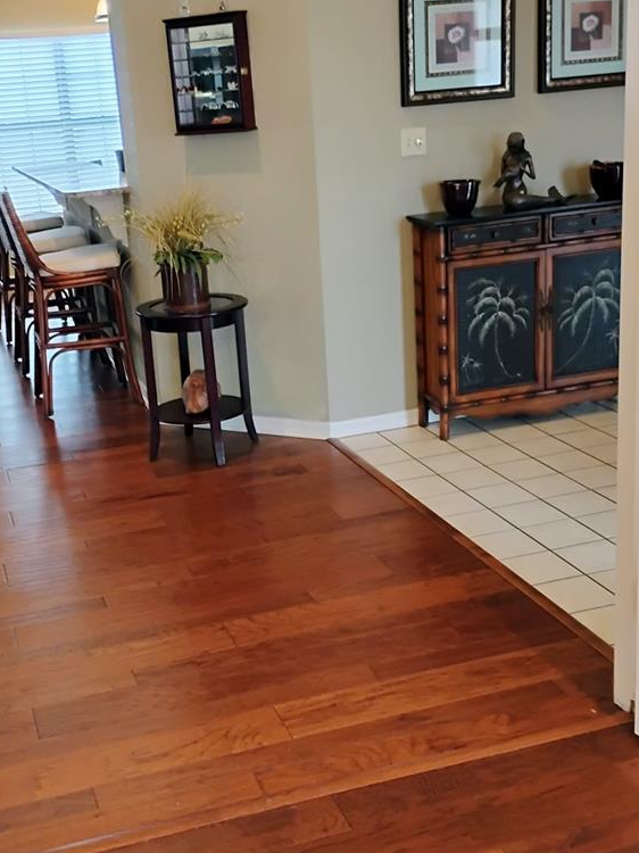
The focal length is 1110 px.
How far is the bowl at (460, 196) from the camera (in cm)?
454.2
